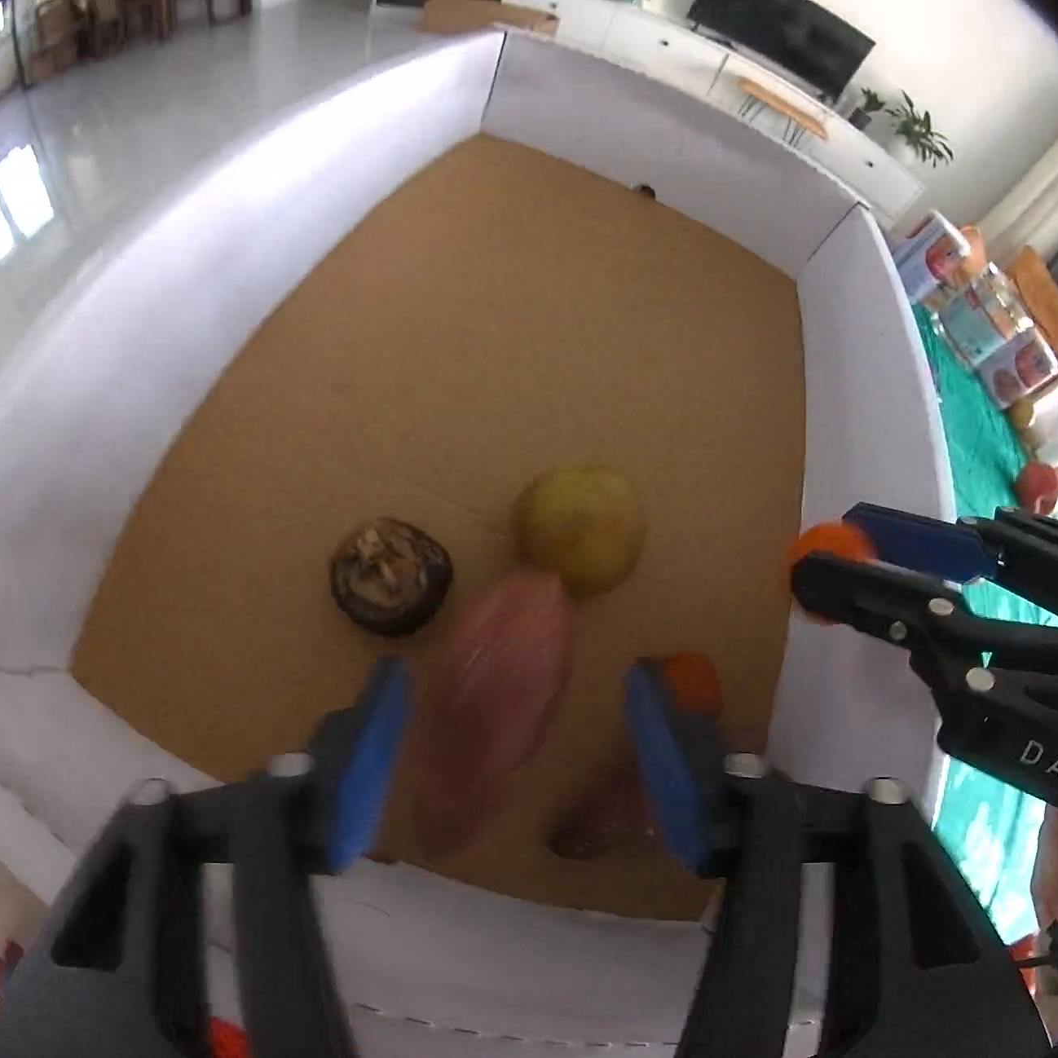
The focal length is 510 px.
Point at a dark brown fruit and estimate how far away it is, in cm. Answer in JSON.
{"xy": [389, 576], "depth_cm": 17.0}
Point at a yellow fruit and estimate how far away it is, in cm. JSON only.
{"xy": [576, 528], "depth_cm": 17.4}
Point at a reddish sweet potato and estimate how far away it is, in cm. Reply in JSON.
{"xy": [500, 692], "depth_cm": 13.9}
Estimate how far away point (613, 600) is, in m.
0.206
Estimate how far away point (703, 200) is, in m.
0.303
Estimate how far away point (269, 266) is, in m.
0.192
